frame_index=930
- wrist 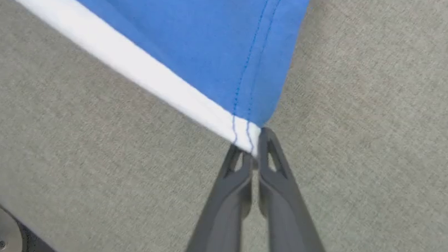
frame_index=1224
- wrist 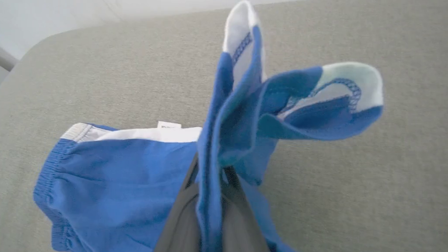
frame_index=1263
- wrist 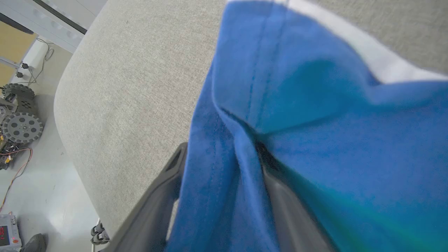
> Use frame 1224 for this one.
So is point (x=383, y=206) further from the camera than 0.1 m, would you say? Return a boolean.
True
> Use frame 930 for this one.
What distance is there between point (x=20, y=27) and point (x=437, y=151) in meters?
0.255 m.
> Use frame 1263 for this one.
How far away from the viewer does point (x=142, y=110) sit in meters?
0.167 m.
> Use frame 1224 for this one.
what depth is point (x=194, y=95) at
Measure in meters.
0.266 m.
